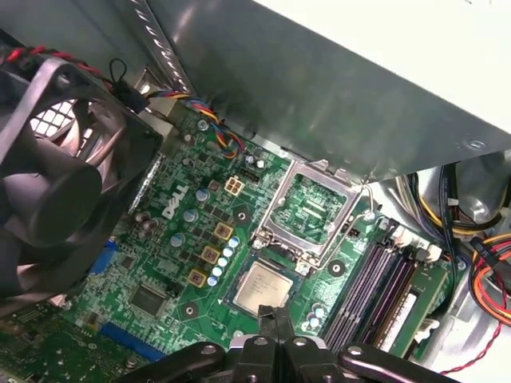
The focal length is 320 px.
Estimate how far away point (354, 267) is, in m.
0.221
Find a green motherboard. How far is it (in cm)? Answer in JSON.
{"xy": [172, 239], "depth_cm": 21.7}
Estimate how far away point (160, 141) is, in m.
0.169
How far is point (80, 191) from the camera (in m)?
0.127
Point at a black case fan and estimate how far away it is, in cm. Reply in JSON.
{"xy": [59, 175], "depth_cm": 11.5}
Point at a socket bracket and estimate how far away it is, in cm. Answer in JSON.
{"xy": [313, 209], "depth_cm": 22.2}
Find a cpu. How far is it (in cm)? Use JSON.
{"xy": [263, 288], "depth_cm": 21.3}
